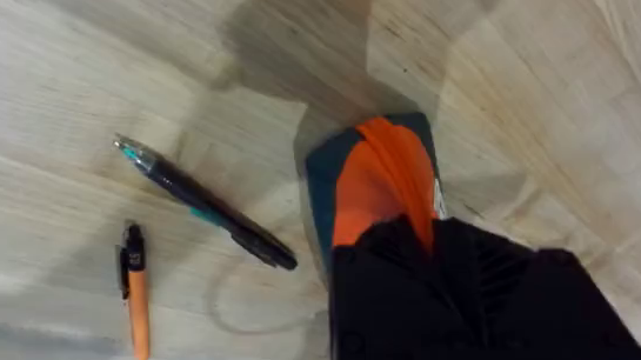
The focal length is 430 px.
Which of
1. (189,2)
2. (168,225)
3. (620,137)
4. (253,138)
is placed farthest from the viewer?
(620,137)

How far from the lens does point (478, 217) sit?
1.108 ft

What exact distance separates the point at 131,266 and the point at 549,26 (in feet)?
0.91

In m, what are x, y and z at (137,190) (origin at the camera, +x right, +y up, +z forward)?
(-0.100, -0.006, 0.233)

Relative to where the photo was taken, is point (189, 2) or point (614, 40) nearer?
point (189, 2)

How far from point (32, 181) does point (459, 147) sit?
0.24 meters

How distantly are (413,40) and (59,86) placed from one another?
16.7cm

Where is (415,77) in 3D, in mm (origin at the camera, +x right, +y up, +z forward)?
(52, 56, 237)

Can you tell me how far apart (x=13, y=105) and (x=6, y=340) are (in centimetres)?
18.1

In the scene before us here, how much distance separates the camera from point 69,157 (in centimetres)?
21.0

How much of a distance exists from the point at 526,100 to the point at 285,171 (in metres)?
0.16

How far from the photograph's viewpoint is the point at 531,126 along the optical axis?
288mm

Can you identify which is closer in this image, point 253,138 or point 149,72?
point 149,72

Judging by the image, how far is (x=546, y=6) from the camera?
23.1cm

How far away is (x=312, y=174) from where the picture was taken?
0.24 meters

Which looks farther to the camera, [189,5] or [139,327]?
[139,327]

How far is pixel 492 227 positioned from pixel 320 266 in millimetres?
148

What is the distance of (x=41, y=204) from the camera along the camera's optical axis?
8.75 inches

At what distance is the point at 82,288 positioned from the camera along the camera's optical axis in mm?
269

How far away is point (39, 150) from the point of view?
0.20 meters

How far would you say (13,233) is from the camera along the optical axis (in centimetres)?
22.9

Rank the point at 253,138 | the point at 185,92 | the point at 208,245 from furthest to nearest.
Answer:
the point at 208,245, the point at 253,138, the point at 185,92

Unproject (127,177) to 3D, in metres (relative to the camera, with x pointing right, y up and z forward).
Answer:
(-0.102, 0.001, 0.227)
